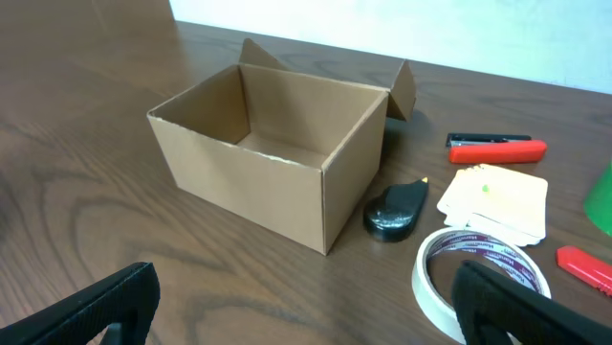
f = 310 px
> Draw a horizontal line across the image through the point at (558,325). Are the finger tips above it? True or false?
True.
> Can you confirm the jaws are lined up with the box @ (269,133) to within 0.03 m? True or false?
False.
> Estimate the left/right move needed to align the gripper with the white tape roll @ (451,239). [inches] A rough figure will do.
Right 5 in.
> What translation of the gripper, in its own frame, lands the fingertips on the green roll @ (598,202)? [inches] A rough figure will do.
Right 11 in / down 3 in / forward 7 in.
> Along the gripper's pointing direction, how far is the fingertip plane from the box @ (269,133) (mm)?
335 mm.
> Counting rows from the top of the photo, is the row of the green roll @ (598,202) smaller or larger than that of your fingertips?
Smaller.
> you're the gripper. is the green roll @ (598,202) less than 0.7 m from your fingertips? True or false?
True.
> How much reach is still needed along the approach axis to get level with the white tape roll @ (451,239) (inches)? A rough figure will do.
6 in.
